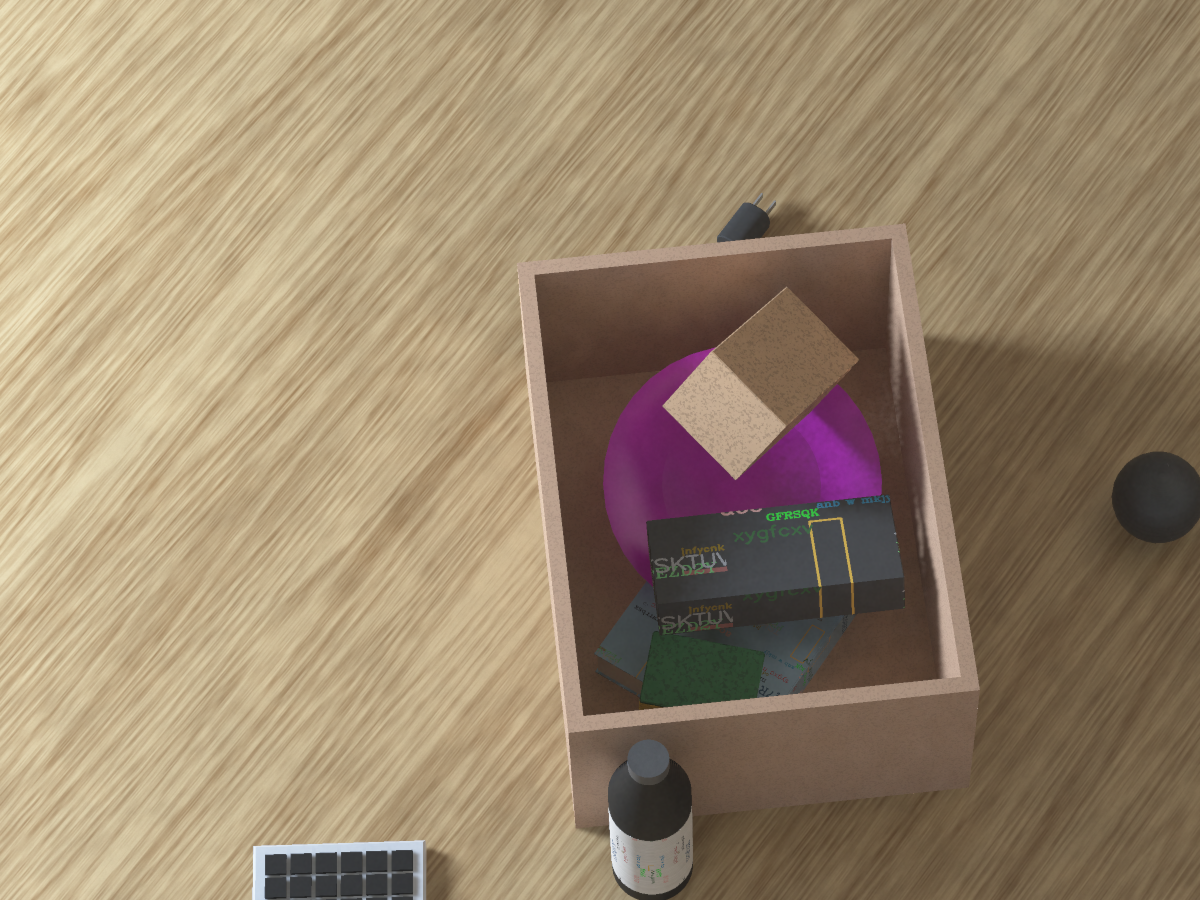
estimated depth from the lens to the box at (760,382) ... 332 cm
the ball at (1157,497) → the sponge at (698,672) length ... 38 cm
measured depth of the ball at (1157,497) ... 341 cm
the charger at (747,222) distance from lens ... 359 cm
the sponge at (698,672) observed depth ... 334 cm
